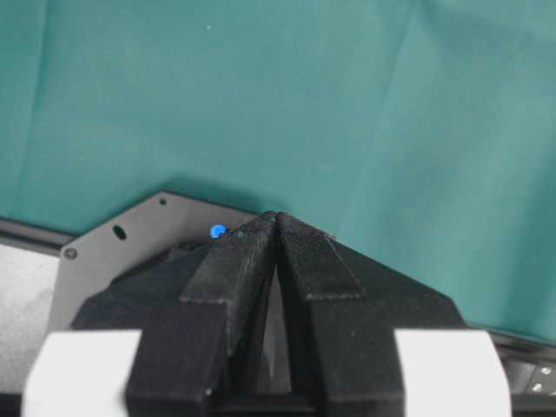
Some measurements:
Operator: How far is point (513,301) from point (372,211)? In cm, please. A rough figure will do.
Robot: 15 cm
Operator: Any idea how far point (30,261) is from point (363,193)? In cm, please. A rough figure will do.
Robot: 26 cm
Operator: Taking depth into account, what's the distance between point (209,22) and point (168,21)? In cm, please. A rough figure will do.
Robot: 3 cm
